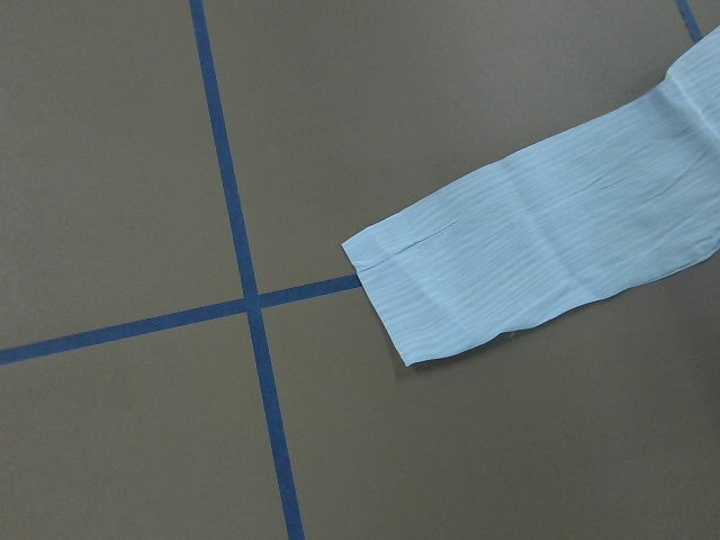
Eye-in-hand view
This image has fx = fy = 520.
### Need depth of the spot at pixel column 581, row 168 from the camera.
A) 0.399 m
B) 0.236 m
A

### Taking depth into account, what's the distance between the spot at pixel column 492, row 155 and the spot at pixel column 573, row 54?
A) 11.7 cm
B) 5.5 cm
A

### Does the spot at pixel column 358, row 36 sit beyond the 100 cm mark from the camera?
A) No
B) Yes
A

